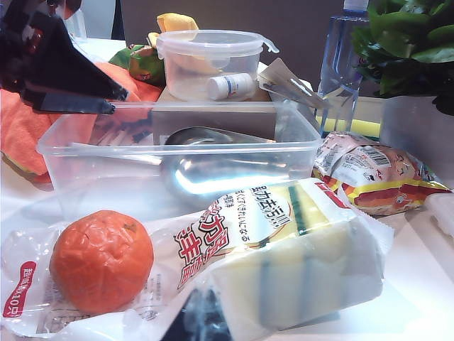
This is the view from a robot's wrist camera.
Relative to my gripper, is the box at (176, 152) on the left or the right? Answer: Left
Relative to my gripper, is the sponge pack at (283, 248) on the left or the right? Answer: Right
Relative to my gripper, is the small white bottle at (230, 87) on the left or the right? Answer: Right
In the camera on the hand, the smaller lidded container at (213, 60) is how much up or down from the gripper center line, in centimeters? Write numbers in words. Answer: Four centimetres up
Distance from the end of the fingers to the brown carton at (213, 114), please. In centimeters, please. Write numbers in words. Answer: Thirty-six centimetres
How far does the small white bottle at (230, 87) lie from the point of view of this shot, in centimeters? Write numbers in words. Answer: Forty-eight centimetres
Along the gripper's pointing direction, would the sponge pack at (283, 248) lie beyond a 23 centimetres advance? Answer yes or no. Answer: No
